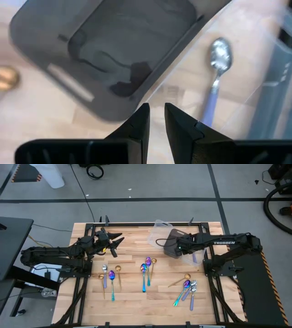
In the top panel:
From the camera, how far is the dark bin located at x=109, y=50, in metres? 0.215 m
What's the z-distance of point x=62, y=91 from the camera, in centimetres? 21.7 cm
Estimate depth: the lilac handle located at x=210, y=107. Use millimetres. 220 mm
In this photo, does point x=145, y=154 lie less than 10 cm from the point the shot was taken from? yes
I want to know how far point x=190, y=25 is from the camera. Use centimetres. 21.5 cm
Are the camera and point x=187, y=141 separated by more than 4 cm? yes
